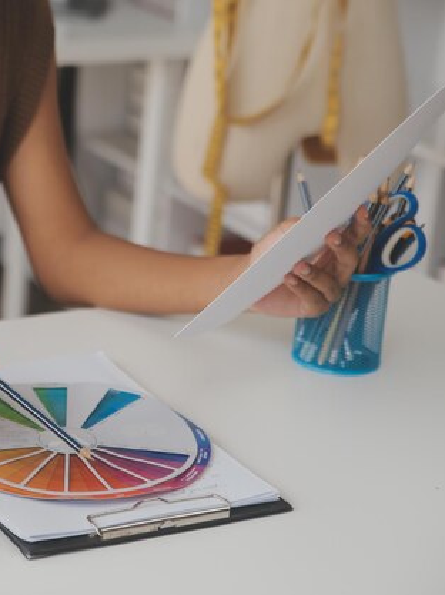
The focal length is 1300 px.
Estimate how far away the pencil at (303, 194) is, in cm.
127.2
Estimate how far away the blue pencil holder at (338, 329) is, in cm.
125.3
